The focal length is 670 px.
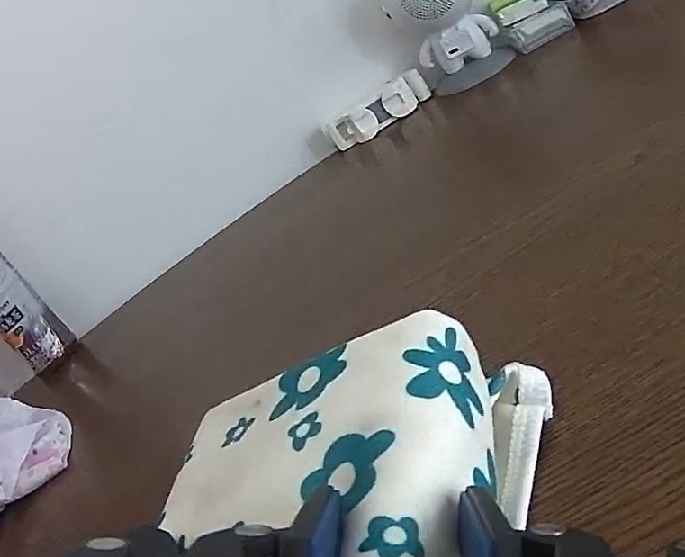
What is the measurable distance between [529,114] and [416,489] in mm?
365

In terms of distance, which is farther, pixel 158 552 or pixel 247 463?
pixel 247 463

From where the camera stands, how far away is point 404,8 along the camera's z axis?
0.565m

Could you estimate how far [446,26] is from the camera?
0.583m

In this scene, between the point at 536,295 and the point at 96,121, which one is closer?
the point at 536,295

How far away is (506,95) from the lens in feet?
1.675

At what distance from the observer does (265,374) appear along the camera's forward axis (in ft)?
1.230

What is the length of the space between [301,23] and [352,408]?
539mm

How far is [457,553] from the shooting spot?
5.17 inches

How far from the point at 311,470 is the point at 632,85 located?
1.124ft

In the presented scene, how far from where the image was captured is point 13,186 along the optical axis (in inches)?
26.61

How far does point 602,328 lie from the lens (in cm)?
23.8

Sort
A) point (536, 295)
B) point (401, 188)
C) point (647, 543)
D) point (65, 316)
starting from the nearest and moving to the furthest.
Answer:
point (647, 543)
point (536, 295)
point (401, 188)
point (65, 316)

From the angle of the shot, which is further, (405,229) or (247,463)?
(405,229)

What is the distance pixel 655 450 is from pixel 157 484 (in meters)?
0.271

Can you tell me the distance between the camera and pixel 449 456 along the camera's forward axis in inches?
5.92

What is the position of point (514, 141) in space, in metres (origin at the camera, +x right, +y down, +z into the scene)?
(0.112, -0.092, 0.428)

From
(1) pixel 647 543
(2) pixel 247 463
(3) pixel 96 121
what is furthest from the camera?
(3) pixel 96 121

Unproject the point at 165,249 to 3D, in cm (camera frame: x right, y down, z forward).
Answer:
(-19.3, -3.3, 71.5)

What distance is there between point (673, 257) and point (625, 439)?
0.089m

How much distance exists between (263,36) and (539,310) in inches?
18.48

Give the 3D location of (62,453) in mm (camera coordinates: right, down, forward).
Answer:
(-218, 130, 475)

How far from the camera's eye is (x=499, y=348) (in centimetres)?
26.7
